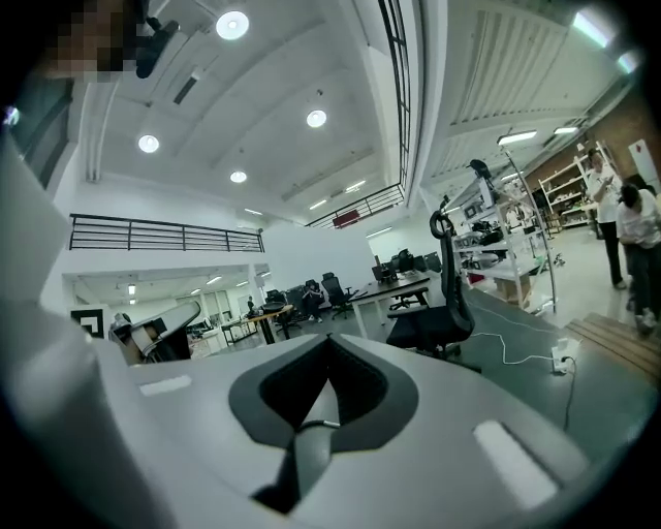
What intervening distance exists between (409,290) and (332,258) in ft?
11.787

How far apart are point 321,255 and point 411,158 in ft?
11.534

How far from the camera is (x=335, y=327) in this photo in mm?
3041

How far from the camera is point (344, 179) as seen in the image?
7.650 m

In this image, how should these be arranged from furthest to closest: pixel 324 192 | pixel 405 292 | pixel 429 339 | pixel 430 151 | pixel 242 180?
pixel 324 192
pixel 242 180
pixel 430 151
pixel 405 292
pixel 429 339

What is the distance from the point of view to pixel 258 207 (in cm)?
656.1

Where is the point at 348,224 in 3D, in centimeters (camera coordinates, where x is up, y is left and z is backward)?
(142.9, -73.5, -620.4)

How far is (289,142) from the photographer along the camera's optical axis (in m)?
4.584

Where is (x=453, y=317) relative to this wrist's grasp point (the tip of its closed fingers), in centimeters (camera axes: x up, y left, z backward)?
(-26.5, -68.9, -60.0)

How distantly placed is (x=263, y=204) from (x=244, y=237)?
2181mm

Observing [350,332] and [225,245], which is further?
[225,245]

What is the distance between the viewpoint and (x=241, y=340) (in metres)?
3.884

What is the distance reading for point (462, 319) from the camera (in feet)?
2.315

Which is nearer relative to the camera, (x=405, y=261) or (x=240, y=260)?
(x=405, y=261)

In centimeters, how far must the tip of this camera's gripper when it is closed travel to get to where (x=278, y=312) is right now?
243.6

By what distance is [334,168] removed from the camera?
21.970 ft

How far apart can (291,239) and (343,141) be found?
424.9 centimetres

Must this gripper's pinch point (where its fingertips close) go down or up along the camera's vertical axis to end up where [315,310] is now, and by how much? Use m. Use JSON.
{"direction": "down", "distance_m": 1.277}

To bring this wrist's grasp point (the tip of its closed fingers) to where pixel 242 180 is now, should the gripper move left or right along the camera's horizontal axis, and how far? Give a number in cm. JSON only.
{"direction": "left", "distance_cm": 285.2}

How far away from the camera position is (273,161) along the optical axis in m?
5.230

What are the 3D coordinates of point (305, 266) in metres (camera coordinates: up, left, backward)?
(-0.193, 0.824, -5.096)

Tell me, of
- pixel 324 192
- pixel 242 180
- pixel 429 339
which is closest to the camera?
pixel 429 339

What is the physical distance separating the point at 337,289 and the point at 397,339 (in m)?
3.001

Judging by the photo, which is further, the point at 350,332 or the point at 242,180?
the point at 242,180

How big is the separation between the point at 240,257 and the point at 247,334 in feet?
8.119

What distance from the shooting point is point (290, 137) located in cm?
443.8

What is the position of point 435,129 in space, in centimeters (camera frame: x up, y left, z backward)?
(167.0, -134.3, -143.0)
